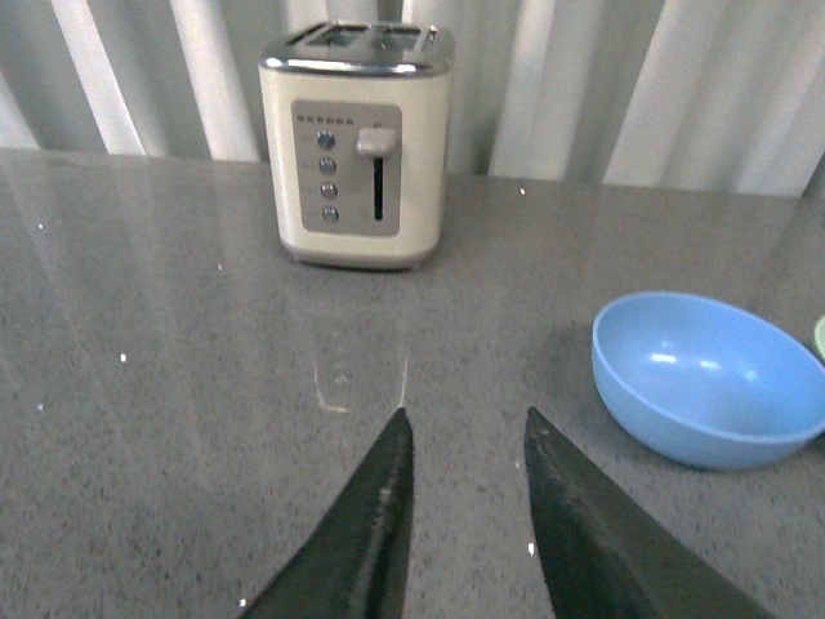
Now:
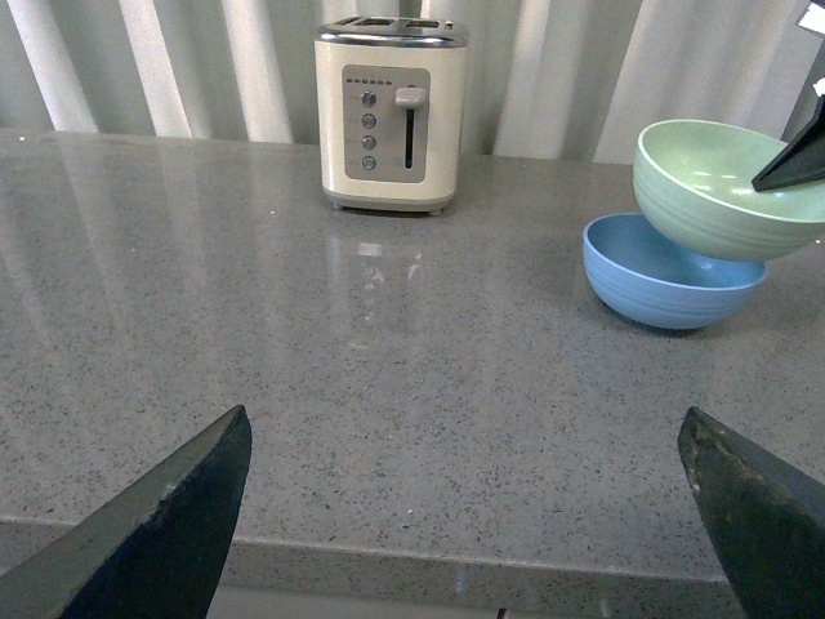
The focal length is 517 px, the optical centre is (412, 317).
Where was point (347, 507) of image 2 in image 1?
out of view
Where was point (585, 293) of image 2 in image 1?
[593, 396]
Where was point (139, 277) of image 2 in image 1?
[40, 378]
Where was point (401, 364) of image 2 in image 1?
hidden
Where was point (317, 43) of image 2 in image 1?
[262, 70]
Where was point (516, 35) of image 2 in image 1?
[514, 38]
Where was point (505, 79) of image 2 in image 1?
[502, 88]
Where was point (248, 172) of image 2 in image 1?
[202, 204]
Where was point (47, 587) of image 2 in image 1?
on the gripper
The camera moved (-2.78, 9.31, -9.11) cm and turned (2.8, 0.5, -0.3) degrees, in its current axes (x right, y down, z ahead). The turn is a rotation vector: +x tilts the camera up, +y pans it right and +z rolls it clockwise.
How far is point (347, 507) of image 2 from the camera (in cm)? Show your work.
Match in image 1: out of view, so can't triangulate
Estimated depth ≈ 25.6 cm
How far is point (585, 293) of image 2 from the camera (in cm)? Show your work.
Match in image 1: (593, 396)
Lens distortion: small
Corrected for the turn = (593, 396) rotated by (-2.8, -0.5, 0.3) degrees = (589, 423)
Shift in y = 423 − 293 = 130 px
Pixels from centre = 423 − 317 = 106 px
Depth = (focal length × move down − pixels from centre × move ahead) ÷ shift = (517 × 9.31 − 106 × (-9.11)) ÷ 130 = (4813.27 − (-965.66)) ÷ 130 = 5778.93 ÷ 130 = 44.5 cm
